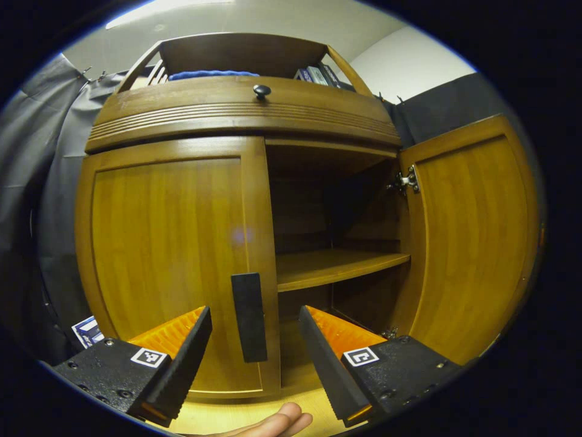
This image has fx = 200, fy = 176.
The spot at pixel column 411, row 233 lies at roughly 0.298 m from the camera.
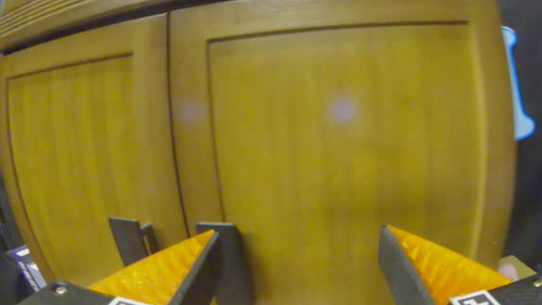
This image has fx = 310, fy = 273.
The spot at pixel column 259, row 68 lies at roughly 0.201 m from the camera.
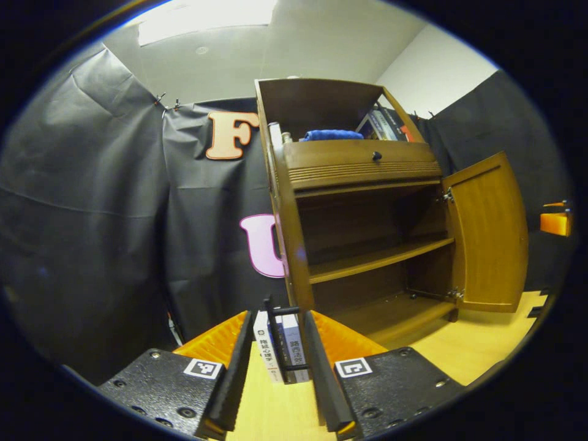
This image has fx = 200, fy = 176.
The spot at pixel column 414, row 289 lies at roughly 0.725 m from the camera.
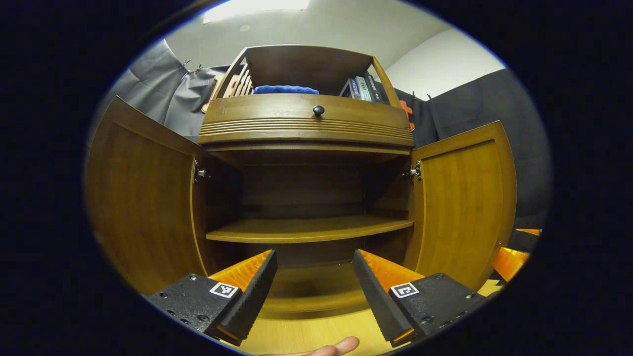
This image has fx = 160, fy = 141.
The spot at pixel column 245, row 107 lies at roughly 0.291 m from the camera.
